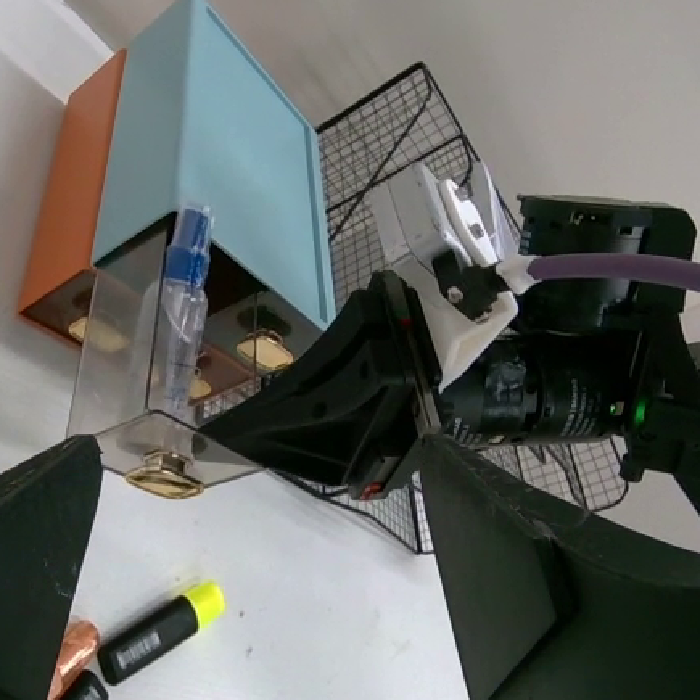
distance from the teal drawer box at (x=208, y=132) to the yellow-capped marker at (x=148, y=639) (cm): 32
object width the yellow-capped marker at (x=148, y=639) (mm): 26
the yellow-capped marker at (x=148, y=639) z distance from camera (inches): 15
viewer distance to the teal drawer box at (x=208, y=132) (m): 0.39
